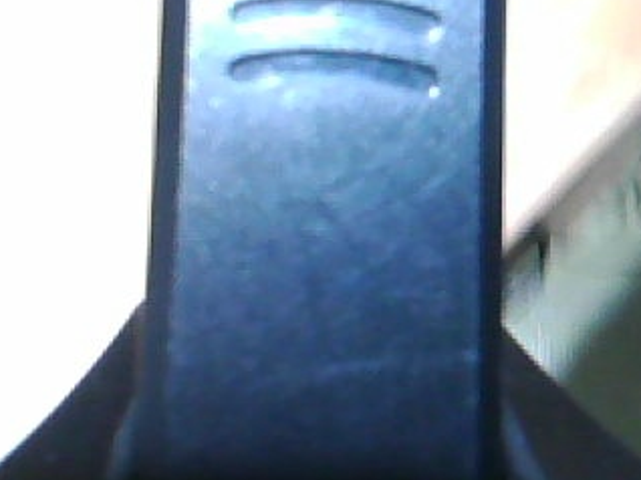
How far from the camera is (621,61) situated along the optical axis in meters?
0.48

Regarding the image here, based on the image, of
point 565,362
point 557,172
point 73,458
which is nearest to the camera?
point 73,458

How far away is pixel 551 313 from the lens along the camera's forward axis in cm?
118.5

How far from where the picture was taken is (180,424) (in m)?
0.09

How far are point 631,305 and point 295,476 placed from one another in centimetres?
116.7

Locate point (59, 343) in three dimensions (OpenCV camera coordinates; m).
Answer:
(-0.109, 0.043, 0.424)

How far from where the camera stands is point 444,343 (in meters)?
0.09

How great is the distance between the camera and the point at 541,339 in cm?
117.8

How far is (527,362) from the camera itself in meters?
0.10

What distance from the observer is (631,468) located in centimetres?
8.4

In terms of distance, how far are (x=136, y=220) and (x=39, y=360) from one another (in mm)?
72

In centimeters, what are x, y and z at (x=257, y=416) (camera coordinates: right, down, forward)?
(-0.5, 1.5, 8.5)

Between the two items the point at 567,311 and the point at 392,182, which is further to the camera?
the point at 567,311

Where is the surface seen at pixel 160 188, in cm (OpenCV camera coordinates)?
(-1.4, -0.5, 8.8)

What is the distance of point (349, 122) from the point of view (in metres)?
0.09

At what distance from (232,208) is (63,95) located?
0.41m

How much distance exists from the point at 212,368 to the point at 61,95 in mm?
412

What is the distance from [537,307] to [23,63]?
2.745 feet

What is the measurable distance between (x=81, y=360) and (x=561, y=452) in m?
0.36

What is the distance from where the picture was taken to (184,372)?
0.281 feet

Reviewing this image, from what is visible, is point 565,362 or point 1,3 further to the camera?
point 565,362

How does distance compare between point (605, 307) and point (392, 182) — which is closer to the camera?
point (392, 182)

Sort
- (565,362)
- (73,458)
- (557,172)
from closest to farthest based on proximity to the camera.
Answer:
(73,458) < (557,172) < (565,362)
